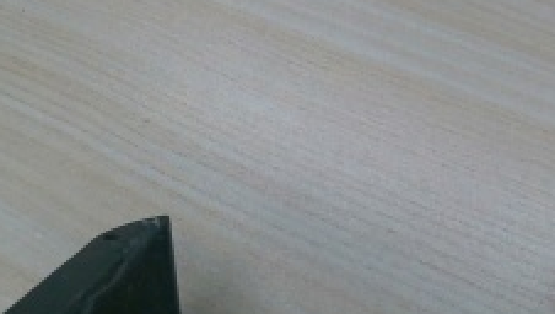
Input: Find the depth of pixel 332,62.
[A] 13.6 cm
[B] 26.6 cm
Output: A
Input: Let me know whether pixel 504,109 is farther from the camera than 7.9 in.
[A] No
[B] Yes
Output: A
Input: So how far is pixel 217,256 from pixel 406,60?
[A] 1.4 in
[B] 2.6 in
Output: B
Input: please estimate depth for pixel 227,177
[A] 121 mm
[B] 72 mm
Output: A
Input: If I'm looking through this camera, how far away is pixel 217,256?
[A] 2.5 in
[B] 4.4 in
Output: B
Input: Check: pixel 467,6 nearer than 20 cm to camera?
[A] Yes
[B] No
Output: A
